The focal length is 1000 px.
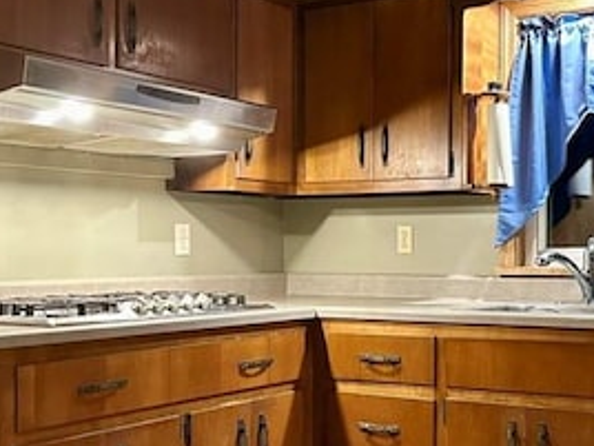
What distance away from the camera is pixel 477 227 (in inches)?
151

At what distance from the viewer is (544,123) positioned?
3.66 metres

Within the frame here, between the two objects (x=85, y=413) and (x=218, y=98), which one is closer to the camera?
(x=85, y=413)

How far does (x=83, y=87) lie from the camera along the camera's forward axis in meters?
2.88

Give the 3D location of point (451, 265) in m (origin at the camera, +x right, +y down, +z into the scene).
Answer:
(0.61, 0.17, 3.90)

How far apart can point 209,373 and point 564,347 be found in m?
1.08

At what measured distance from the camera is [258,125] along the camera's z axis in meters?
3.61

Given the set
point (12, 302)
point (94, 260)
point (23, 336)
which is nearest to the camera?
point (23, 336)

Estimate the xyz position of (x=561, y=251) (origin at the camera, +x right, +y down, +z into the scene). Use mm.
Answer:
(1000, 108, 3685)

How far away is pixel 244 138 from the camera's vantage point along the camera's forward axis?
367 centimetres

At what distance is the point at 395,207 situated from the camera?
4.05m

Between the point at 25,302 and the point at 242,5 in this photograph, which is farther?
the point at 242,5

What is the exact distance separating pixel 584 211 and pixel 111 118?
1770 mm

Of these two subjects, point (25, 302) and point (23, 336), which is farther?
point (25, 302)

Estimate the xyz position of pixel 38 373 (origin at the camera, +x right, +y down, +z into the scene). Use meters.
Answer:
(-0.64, 0.38, 2.57)

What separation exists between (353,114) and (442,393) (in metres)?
1.27

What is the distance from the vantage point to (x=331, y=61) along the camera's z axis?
13.2ft

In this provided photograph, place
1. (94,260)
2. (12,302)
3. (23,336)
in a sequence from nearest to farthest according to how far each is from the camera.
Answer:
(23,336), (12,302), (94,260)

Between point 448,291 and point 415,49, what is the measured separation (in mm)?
946

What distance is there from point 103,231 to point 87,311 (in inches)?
28.4

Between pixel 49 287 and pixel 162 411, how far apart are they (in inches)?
28.2

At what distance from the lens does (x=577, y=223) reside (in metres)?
3.73

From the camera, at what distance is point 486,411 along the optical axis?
3108mm
